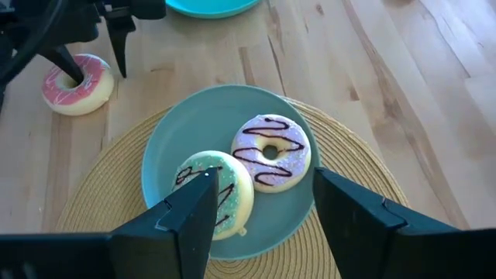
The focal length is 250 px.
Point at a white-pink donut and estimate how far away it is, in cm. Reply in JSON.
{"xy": [73, 99], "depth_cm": 29.3}
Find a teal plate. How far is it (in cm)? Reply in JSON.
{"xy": [197, 128], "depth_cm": 29.4}
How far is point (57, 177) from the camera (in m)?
0.287
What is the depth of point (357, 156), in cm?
27.9
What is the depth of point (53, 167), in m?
0.292
